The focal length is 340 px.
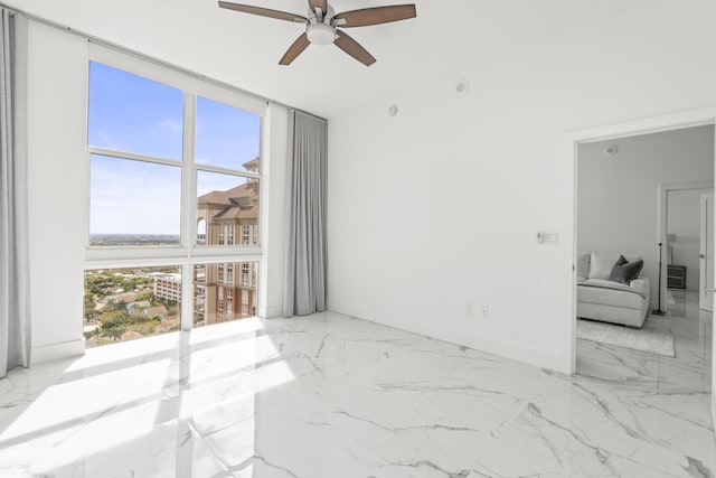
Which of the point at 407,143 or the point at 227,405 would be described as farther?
the point at 407,143

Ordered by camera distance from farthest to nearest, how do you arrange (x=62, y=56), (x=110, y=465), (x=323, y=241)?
(x=323, y=241) > (x=62, y=56) > (x=110, y=465)

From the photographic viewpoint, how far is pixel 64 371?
8.75ft

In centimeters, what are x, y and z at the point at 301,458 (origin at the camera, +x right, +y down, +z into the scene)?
(-28, 110, 171)

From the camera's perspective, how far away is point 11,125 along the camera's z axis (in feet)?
8.48

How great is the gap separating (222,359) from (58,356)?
1330 mm

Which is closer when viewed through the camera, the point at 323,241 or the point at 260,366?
the point at 260,366

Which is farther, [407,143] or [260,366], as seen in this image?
[407,143]

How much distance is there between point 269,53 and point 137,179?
5.92 feet

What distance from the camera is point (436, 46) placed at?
2996 millimetres

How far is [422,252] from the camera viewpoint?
3.79 meters

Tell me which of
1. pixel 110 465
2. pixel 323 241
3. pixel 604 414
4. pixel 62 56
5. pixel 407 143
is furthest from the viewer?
pixel 323 241

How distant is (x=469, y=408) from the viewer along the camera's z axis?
2205 millimetres

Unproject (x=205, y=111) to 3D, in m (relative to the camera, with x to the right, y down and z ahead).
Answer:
(-1.72, -1.44, 3.84)

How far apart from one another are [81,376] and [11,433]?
2.46 ft

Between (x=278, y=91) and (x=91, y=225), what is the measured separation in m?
2.35

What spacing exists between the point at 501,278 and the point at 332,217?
8.00ft

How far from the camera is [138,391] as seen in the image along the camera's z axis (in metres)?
2.40

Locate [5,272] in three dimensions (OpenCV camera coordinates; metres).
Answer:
(-2.62, 0.25, 2.53)

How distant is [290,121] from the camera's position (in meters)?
4.43

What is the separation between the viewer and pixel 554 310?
2.87 meters

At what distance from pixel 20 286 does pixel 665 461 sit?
4.29 metres

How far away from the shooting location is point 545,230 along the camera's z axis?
2.91 metres
